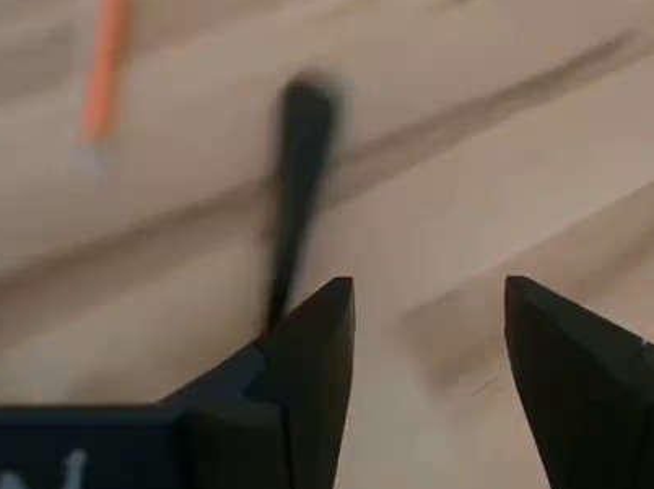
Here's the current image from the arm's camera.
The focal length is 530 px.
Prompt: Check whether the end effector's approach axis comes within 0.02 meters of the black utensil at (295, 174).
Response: No.

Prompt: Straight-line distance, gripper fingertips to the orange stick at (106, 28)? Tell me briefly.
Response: roughly 0.13 meters

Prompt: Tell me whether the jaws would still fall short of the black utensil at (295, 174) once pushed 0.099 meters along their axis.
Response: No.

